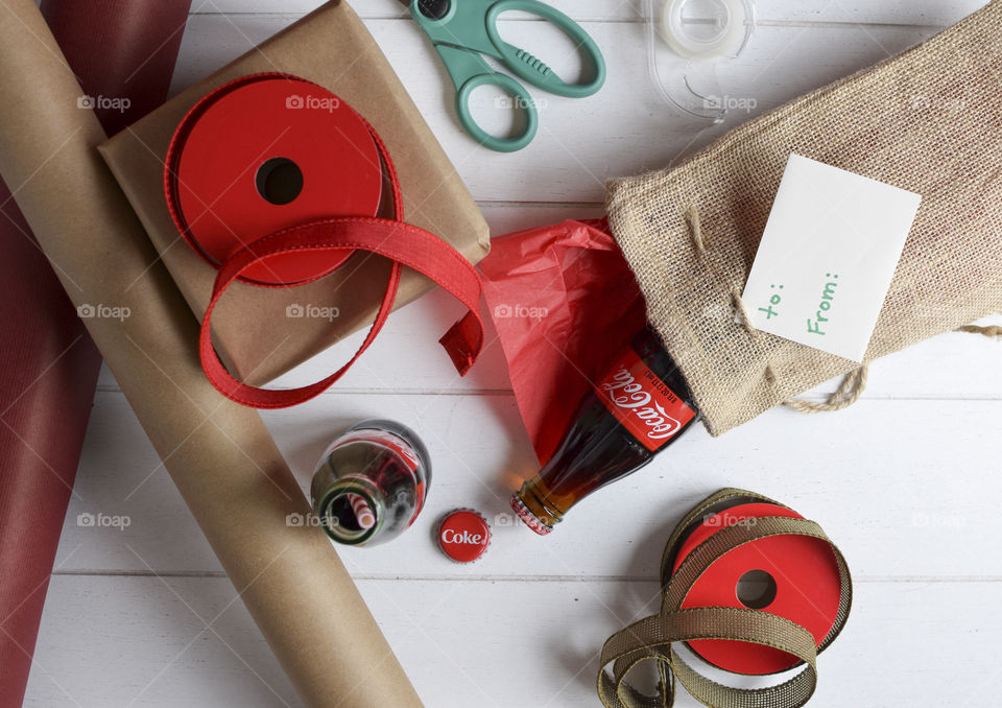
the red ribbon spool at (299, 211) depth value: 438 millimetres
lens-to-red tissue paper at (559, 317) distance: 545 millimetres
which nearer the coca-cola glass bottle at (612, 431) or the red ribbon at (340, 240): The red ribbon
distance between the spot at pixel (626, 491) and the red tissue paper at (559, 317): 114 millimetres
